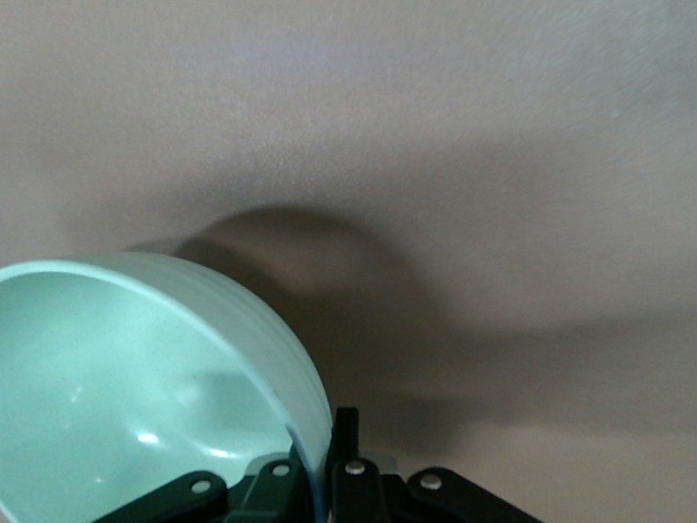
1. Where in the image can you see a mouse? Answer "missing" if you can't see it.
missing
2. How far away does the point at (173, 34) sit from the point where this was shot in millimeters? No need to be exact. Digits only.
158
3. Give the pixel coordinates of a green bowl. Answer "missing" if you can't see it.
(135, 382)
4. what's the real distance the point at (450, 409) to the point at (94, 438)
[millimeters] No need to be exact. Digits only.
138
